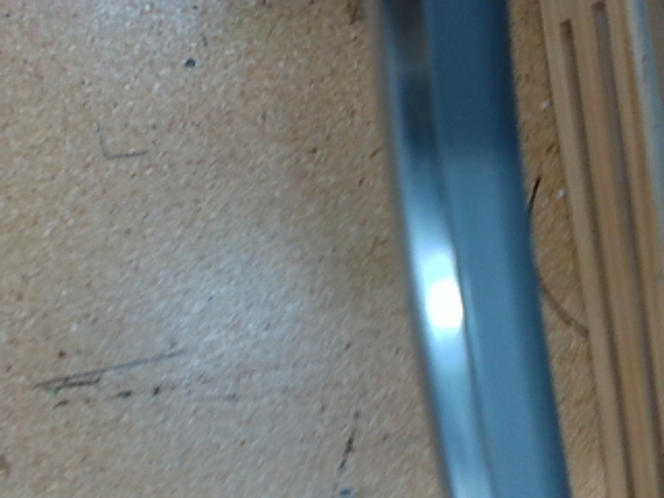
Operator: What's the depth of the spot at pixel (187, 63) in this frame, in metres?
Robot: Roughly 0.254 m from the viewpoint.
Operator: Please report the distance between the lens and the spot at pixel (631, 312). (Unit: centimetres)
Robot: 25.0 cm, roughly.
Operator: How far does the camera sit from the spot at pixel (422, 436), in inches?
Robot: That's 11.1 in.
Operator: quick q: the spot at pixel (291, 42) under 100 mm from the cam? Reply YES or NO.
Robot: NO
